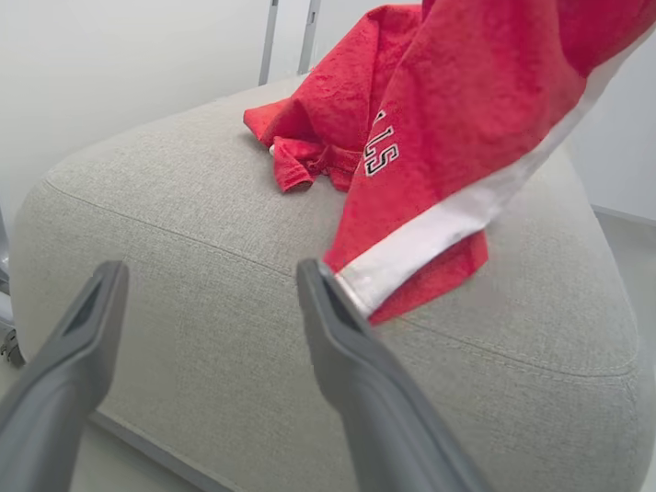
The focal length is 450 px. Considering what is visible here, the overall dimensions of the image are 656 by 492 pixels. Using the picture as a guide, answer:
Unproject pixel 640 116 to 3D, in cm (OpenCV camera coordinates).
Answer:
(76.7, -32.4, 127.6)

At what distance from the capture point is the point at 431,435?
0.216ft

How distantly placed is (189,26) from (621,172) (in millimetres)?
1179

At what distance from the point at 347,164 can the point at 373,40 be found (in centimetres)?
10.4

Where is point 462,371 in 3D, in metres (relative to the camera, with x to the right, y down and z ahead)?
(0.081, 0.078, 0.300)

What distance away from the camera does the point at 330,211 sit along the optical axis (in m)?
0.370

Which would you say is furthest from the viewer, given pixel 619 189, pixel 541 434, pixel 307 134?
pixel 619 189

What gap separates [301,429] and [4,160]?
2.042 feet

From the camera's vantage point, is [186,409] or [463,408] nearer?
[463,408]

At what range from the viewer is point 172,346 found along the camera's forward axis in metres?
0.347

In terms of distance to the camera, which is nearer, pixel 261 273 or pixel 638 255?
pixel 261 273

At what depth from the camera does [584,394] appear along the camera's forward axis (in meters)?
0.300

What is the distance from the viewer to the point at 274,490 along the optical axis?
1.235 feet

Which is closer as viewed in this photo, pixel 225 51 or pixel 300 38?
pixel 225 51

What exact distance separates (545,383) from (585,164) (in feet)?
4.041

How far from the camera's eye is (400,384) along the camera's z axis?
0.074 m

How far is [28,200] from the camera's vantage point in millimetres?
389

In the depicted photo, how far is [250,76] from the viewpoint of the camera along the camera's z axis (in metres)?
1.404

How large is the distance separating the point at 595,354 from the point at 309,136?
0.262 metres

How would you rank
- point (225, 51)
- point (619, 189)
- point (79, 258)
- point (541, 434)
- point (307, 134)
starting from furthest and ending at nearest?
point (619, 189), point (225, 51), point (307, 134), point (79, 258), point (541, 434)

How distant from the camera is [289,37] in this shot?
55.93 inches

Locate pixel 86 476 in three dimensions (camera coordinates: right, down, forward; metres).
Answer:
(-0.276, 0.272, 0.475)

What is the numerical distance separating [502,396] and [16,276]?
43.2 centimetres
